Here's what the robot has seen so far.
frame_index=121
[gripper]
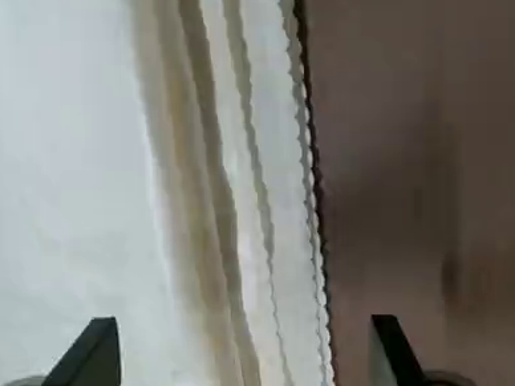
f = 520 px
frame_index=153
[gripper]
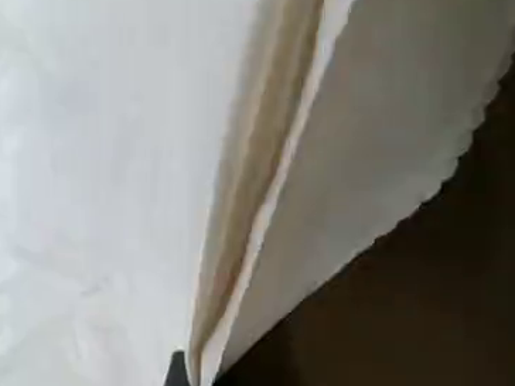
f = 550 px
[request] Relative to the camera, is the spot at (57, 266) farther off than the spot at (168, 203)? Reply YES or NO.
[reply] YES.
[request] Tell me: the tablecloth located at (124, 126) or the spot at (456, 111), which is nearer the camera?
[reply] I'd say the spot at (456, 111).
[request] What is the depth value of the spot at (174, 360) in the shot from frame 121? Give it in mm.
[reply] Approximately 223 millimetres.
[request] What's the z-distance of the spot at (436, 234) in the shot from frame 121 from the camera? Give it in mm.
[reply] Depth: 151 millimetres.
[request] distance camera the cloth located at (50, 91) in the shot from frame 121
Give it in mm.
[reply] Maybe 217 millimetres.
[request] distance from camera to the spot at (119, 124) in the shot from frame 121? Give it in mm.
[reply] Depth: 198 millimetres.
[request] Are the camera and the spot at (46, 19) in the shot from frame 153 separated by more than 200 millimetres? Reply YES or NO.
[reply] YES.
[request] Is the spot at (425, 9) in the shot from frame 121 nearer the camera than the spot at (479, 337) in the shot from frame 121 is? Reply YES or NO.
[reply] YES.
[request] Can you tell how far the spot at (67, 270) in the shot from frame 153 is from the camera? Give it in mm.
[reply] 291 millimetres, roughly.
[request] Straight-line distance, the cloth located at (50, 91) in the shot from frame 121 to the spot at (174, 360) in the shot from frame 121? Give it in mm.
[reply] My estimate is 124 millimetres.
